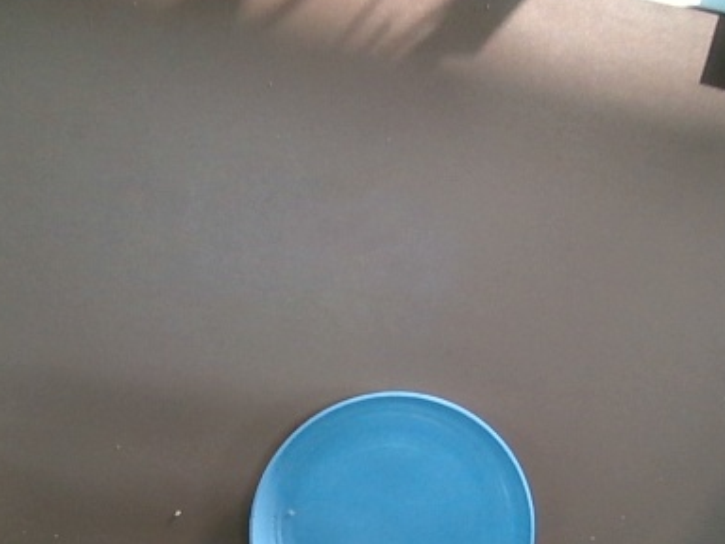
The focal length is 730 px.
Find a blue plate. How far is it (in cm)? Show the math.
Location: (391, 514)
Opposite edges: (252, 530), (533, 530)
Size in the image = 533 − 252 = 281 px
True size ≈ 19.8 cm
Distance from the camera = focal length × true size / size in the image = 730 × 19.8 / 281 = 51.4 cm
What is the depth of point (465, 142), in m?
0.514
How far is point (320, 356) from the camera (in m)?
0.520
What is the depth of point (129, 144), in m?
0.499
